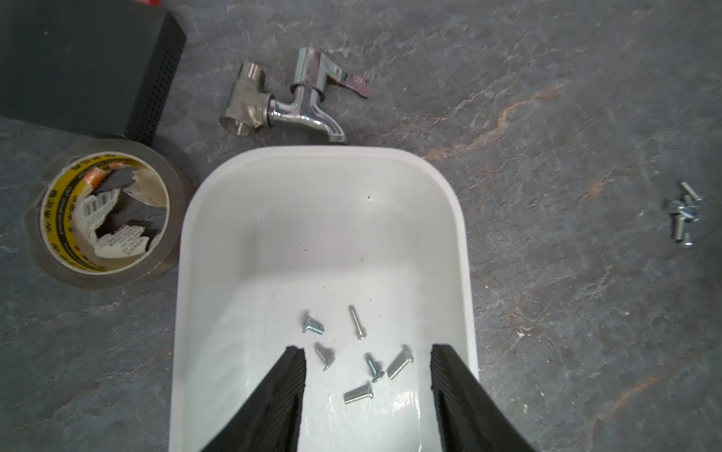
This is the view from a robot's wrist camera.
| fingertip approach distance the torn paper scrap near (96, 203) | 11 cm. |
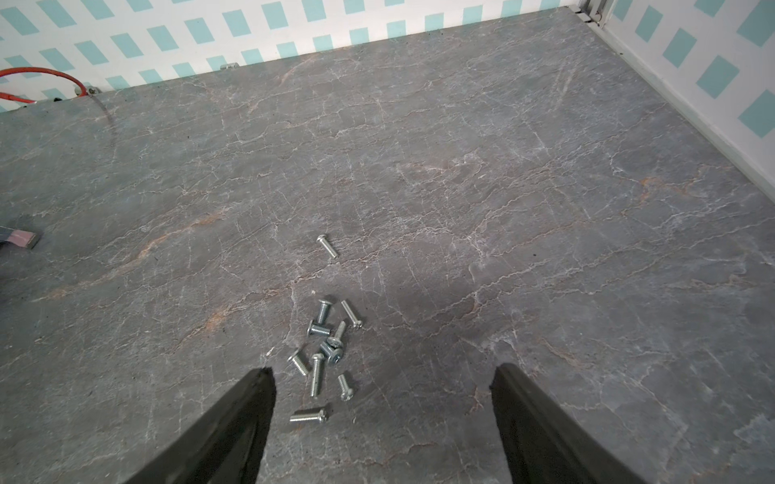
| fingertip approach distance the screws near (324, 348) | 7 cm. |
